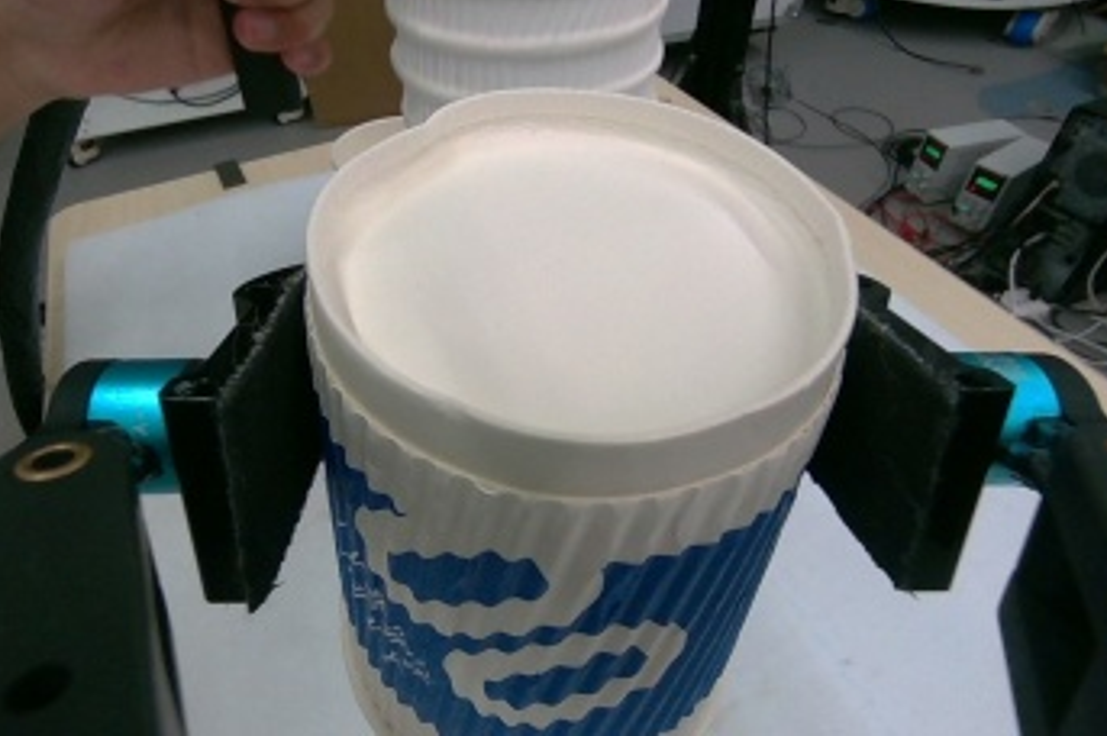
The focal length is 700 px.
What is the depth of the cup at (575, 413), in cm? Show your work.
Actual span ~ 5.3 cm
Endpoints: (327, 413), (824, 413)
Apparent span = 824 - 327 = 497 px
Depth = focal length * actual span / apparent span = 700 * 5.3 / 497 = 7.5 cm
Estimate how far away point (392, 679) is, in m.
0.09
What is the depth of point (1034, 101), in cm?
212.1
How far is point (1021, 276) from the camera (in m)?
1.47
